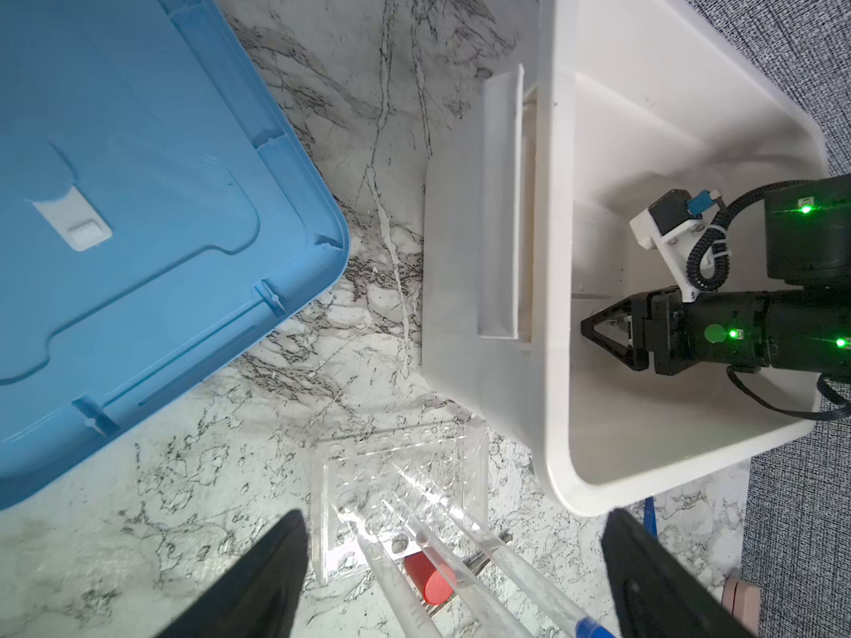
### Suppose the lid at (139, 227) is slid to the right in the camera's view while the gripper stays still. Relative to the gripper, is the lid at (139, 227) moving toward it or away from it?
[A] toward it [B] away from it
A

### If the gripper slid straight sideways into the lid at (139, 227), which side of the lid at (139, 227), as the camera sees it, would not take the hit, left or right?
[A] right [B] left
B

